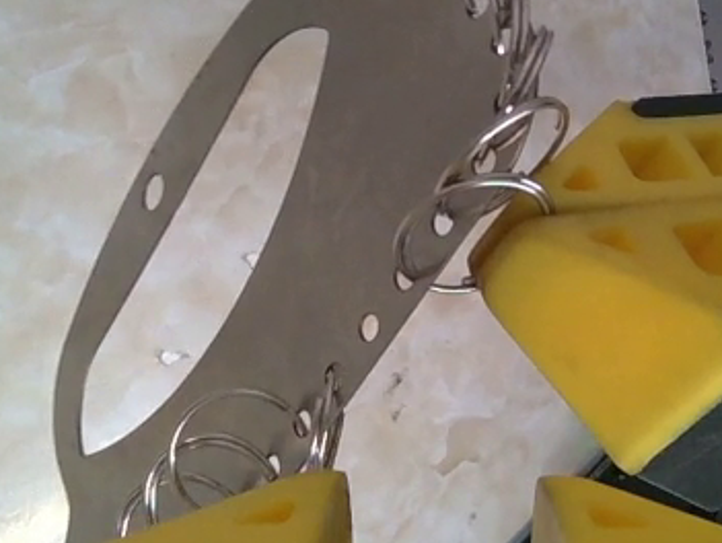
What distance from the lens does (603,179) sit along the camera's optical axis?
0.386 feet

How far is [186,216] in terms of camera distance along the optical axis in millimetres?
318

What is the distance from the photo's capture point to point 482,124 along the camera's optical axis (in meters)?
0.110

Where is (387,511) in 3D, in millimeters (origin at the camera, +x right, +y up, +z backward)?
(14, -115, -398)

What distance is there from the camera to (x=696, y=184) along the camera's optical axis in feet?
0.389

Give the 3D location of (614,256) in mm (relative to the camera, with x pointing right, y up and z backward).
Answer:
(35, 2, -108)

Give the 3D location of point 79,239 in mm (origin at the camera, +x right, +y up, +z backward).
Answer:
(-97, 12, -291)

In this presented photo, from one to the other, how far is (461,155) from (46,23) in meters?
0.218

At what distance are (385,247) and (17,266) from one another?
0.653 ft

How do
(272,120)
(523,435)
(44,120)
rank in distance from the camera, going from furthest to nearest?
1. (523,435)
2. (272,120)
3. (44,120)

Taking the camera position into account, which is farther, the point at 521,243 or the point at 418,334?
the point at 418,334

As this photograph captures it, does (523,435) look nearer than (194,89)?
No

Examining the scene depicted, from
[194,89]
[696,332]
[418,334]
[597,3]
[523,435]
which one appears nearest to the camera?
[696,332]

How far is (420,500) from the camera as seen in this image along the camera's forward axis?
41.3 cm

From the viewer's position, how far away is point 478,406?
43.9 centimetres

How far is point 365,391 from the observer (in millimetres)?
384

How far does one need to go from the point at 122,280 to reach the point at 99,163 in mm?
43

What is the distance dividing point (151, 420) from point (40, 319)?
56 mm

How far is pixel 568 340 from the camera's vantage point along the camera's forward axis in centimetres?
11.4

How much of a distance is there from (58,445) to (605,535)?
25.4cm

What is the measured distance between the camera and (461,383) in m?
0.429

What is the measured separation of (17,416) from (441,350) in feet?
0.672

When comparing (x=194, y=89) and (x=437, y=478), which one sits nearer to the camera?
(x=194, y=89)
